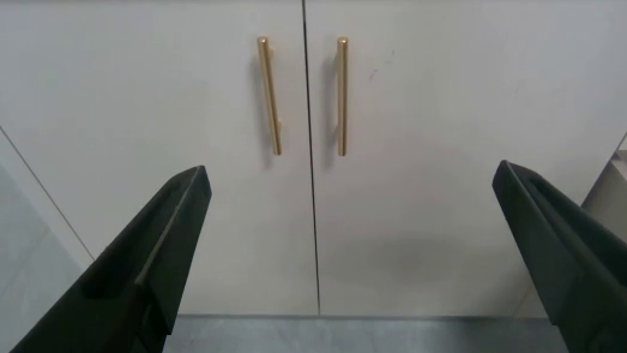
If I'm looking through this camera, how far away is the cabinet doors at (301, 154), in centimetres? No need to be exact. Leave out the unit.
48
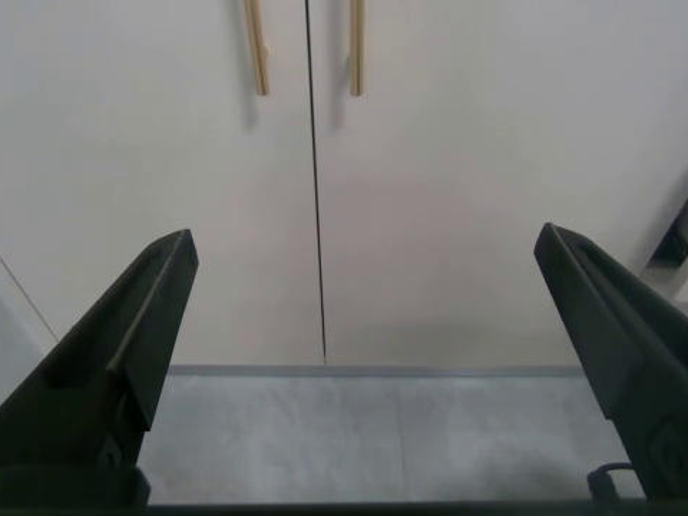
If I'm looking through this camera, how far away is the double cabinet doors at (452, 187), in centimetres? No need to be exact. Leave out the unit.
46
